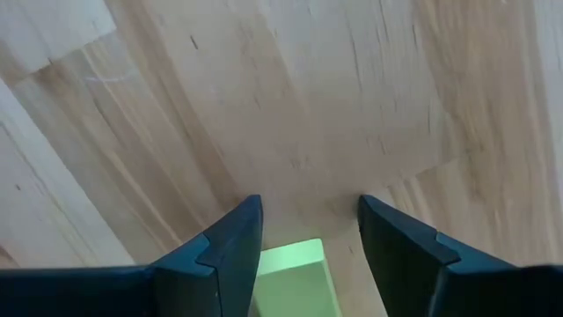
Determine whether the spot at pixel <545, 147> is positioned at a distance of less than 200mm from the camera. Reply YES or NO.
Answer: YES
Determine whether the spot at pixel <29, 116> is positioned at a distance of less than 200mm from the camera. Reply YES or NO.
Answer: YES
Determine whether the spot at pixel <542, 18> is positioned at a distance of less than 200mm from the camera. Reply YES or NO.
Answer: YES
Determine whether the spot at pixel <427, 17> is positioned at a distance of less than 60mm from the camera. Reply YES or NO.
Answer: NO
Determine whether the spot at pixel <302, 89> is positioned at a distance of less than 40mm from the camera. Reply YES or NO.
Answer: NO
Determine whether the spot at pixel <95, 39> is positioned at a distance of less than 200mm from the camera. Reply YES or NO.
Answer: YES
